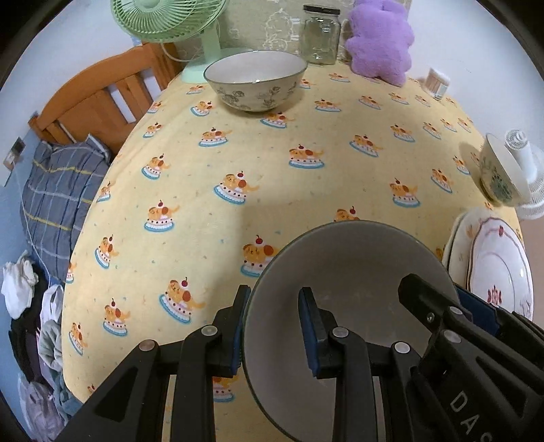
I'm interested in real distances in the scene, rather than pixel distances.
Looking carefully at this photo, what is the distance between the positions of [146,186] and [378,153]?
0.276 m

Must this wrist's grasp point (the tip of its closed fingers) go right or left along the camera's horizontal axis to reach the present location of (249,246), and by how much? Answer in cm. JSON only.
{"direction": "left", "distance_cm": 2.1}

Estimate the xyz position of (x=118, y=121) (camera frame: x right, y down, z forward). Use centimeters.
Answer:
(-57.6, -43.0, 52.3)

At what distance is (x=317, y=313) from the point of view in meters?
0.091

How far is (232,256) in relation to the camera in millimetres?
174

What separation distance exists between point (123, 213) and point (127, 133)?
664 mm

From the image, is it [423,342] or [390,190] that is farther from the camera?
[390,190]

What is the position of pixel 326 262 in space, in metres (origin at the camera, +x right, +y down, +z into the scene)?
(0.030, 0.014, 0.117)

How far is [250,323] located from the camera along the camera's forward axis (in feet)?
0.287

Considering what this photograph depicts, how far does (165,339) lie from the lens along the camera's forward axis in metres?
0.147

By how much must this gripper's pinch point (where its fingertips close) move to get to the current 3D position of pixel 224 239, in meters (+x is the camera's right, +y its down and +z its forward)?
(-0.043, -0.033, 0.049)

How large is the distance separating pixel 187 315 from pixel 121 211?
0.481 feet

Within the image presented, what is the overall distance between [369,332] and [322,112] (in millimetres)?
263

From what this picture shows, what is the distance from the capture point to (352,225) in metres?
0.110

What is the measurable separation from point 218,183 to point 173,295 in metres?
0.116

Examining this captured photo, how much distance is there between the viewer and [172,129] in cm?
24.0

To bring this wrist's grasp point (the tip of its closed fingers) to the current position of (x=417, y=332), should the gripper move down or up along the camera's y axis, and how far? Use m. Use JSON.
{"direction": "down", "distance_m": 0.028}

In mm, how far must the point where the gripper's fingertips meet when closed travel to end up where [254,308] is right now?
41

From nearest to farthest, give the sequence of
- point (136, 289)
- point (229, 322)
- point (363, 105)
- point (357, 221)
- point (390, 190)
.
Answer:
point (229, 322) → point (357, 221) → point (136, 289) → point (390, 190) → point (363, 105)

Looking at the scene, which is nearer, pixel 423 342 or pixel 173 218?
pixel 423 342

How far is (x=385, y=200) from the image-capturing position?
0.189 meters

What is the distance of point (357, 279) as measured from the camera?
12.4 centimetres

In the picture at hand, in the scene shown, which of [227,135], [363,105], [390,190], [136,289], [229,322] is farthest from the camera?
[363,105]

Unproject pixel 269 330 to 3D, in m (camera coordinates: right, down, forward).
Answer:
(-0.002, 0.046, 0.097)

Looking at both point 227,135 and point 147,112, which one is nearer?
point 227,135

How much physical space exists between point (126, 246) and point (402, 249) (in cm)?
24.2

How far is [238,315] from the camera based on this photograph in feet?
0.298
